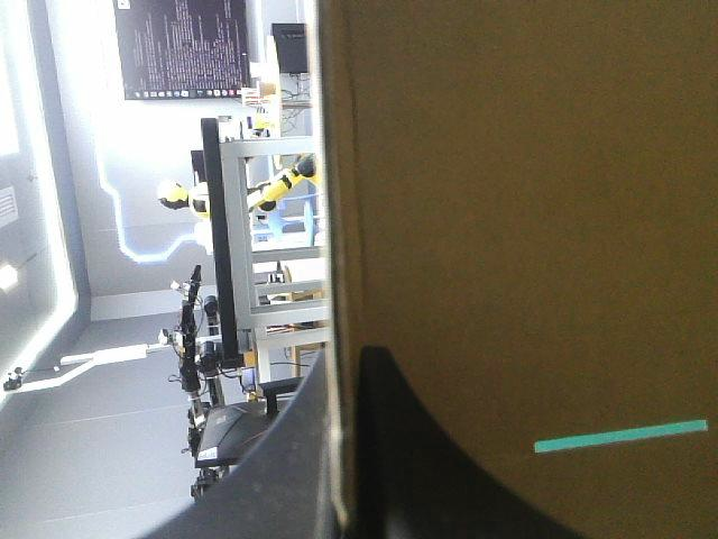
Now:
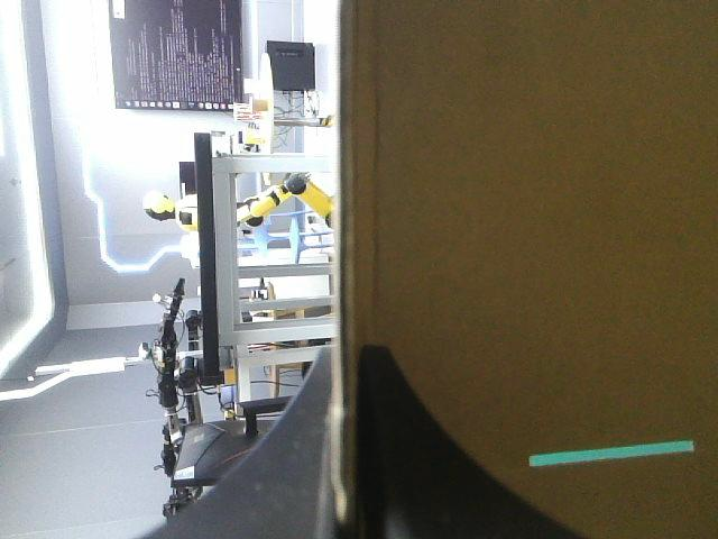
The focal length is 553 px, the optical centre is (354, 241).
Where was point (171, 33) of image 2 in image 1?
[175, 21]
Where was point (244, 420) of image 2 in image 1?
[264, 401]
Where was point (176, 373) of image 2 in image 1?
[197, 358]
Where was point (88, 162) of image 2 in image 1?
[101, 154]
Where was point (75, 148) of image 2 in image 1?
[88, 141]
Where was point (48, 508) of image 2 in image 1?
[81, 493]
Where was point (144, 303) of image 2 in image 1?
[163, 292]
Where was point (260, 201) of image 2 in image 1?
[272, 185]
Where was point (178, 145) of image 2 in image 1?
[189, 133]
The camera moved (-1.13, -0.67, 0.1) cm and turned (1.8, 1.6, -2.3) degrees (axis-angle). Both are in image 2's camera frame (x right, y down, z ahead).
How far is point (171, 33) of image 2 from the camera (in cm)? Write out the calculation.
Same point in image 1: (175, 21)
Lens distortion: small
Corrected for the turn = (175, 21) rotated by (-1.8, -1.6, 2.3) degrees = (169, 32)
Parallax in x = 169 - 171 = -2 px, too small to triangulate
Depth by eye ≈ 501.6 cm
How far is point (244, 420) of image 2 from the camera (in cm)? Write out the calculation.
Same point in image 1: (264, 401)
Lens distortion: small
Corrected for the turn = (264, 401) rotated by (-1.8, -1.6, 2.3) degrees = (240, 417)
Parallax in x = 240 - 244 = -4 px, too small to triangulate
Depth by eye ≈ 160.8 cm
